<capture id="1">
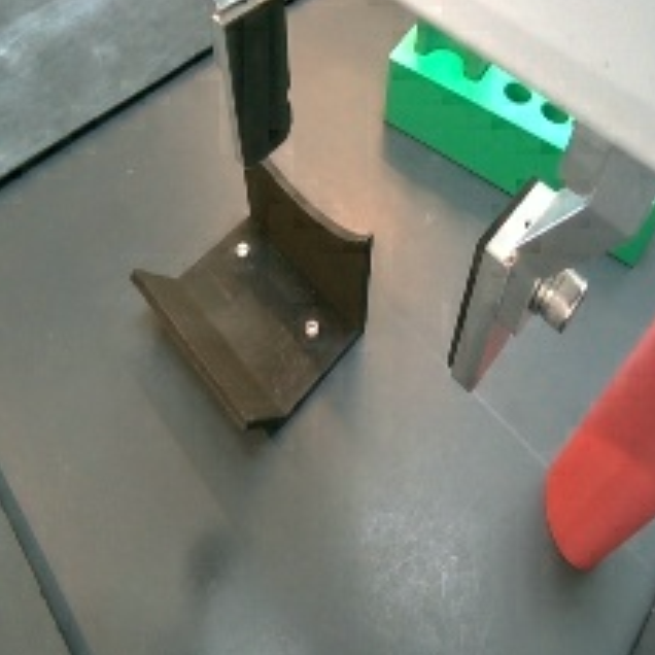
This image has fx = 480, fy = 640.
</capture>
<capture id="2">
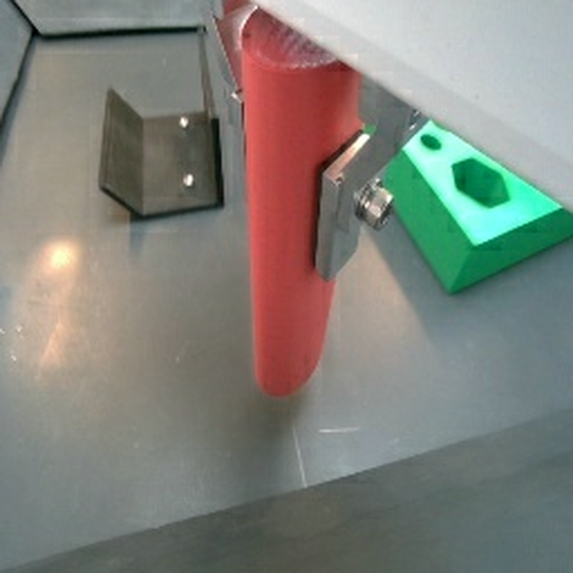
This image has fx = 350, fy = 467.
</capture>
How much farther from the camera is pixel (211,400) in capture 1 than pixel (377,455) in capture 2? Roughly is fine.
83mm
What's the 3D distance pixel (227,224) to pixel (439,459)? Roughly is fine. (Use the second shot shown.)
~227mm
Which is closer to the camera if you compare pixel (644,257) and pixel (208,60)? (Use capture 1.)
Pixel (644,257)
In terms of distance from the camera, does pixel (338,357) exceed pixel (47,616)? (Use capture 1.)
Yes
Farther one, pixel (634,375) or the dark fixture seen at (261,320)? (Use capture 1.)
The dark fixture seen at (261,320)
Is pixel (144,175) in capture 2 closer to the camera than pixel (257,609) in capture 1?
No
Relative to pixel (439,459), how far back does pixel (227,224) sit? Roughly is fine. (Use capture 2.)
~107mm
